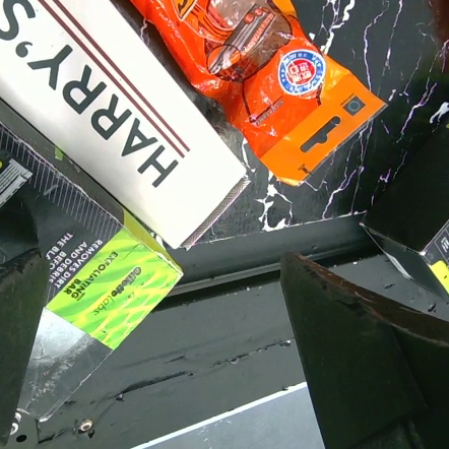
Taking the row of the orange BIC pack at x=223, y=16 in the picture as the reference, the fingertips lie below it.
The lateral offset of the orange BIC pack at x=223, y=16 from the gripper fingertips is 26 mm to the right.
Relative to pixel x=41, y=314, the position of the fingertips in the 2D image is higher.
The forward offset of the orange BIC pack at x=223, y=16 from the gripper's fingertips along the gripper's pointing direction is 112 mm.
